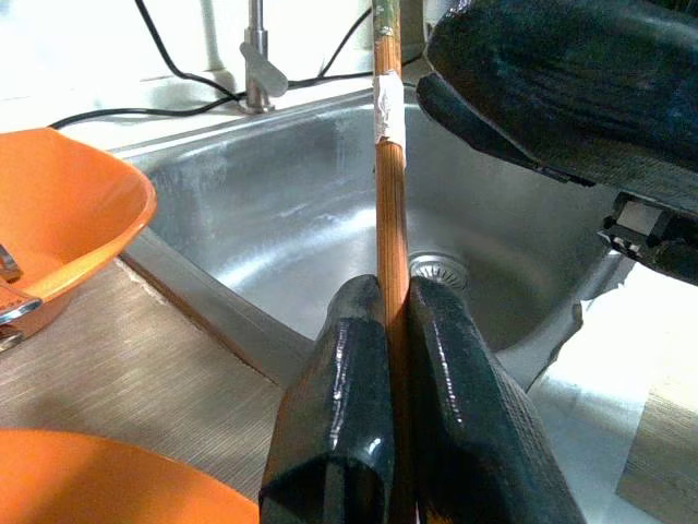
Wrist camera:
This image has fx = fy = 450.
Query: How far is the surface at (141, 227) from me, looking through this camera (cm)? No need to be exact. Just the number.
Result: 21
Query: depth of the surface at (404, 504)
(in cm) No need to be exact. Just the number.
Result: 7
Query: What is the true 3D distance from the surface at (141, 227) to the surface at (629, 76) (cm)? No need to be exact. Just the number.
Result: 20
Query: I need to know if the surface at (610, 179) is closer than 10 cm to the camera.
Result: Yes.
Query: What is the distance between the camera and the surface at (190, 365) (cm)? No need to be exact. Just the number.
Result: 21
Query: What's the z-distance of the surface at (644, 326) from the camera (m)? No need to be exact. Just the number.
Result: 0.25
